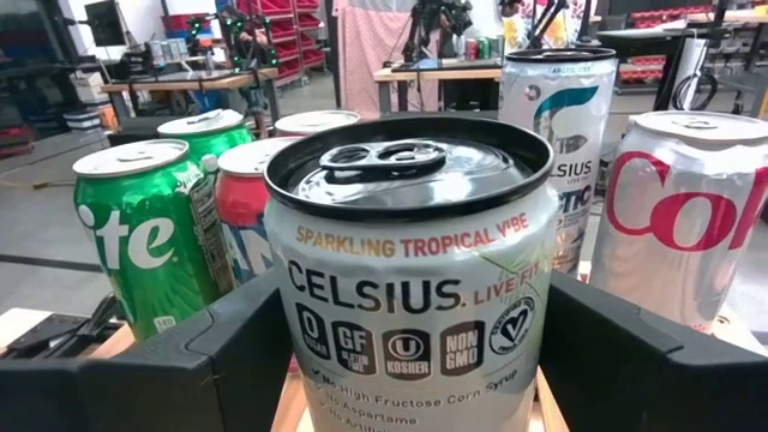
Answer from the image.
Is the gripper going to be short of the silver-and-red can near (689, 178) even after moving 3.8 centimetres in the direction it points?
Yes
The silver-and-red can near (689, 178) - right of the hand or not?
Yes
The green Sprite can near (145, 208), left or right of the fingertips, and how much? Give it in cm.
Maybe 12.3 centimetres left.
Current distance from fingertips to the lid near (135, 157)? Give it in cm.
It's 16.9 centimetres.
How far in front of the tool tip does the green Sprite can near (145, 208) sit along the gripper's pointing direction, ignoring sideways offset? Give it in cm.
7.8 centimetres.
